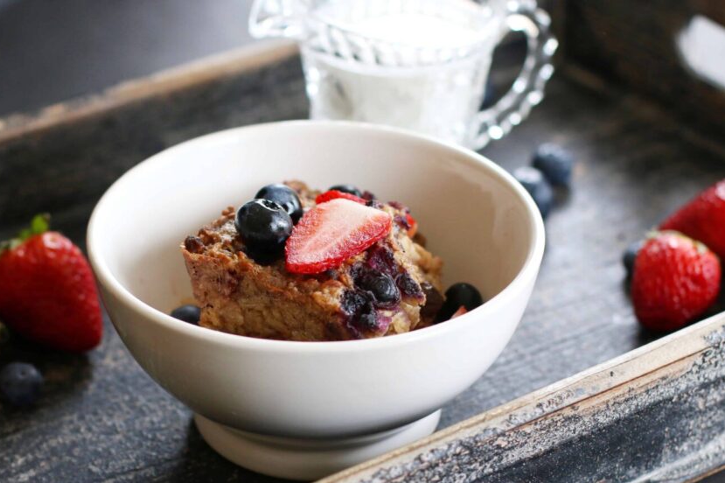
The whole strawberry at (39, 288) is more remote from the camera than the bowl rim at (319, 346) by 11.9 cm.
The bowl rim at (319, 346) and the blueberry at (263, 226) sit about 4.6 cm from each other.
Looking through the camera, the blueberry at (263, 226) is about 43.3 cm away.
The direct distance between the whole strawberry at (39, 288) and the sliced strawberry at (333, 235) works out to 12.9 cm.
